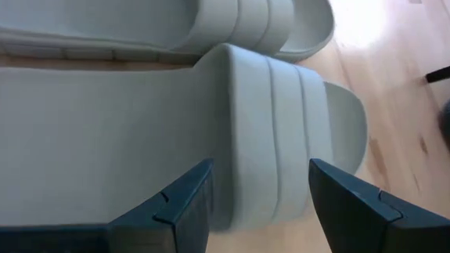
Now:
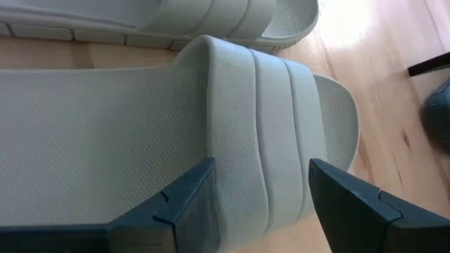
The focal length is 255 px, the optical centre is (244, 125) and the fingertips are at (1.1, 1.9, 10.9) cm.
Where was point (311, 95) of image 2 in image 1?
[320, 100]
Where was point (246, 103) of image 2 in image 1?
[262, 107]
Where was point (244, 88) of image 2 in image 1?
[260, 93]
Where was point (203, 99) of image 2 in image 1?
[223, 104]
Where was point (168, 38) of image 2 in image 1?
[196, 55]
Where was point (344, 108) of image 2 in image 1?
[354, 114]
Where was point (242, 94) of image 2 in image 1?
[258, 98]
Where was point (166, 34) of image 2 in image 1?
[196, 53]
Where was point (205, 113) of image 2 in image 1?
[225, 116]
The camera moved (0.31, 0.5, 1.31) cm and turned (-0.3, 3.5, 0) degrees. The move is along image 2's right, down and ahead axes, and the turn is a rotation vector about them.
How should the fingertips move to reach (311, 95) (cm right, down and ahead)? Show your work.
Match in image 1: (320, 100)
Lens distortion: small
Without the rotation = (320, 100) rotated by (0.3, -3.5, 0) degrees = (303, 99)
Disparity in x = 303 - 311 = -8 px, too small to triangulate
Estimated depth ~ 14.6 cm
Right of the camera = (x - centre x) * depth / focal length = (311 - 244) * 14.6 / 255 = 3.8 cm
Down from the camera = (y - centre y) * depth / focal length = (95 - 125) * 14.6 / 255 = -1.7 cm
From the fingertips = (right, down, depth) - fingertips = (3.8, -1.7, 14.6) - (1.1, 1.9, 10.9) = (2.7, -3.6, 3.7) cm
Is that point where the fingertips would close? no
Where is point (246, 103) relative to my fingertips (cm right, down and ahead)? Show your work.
Match in image 1: (262, 107)
Lens distortion: small
Without the rotation = (262, 107) rotated by (0.3, -3.5, 0) degrees = (246, 106)
Disparity in y = 106 - 103 = 3 px, too small to triangulate
Estimated depth ~ 11.7 cm
Right of the camera = (x - centre x) * depth / focal length = (246 - 244) * 11.7 / 255 = 0.1 cm
Down from the camera = (y - centre y) * depth / focal length = (103 - 125) * 11.7 / 255 = -1.0 cm
From the fingertips = (right, down, depth) - fingertips = (0.1, -1.0, 11.7) - (1.1, 1.9, 10.9) = (-1.0, -2.9, 0.8) cm
Is that point where the fingertips would close? no
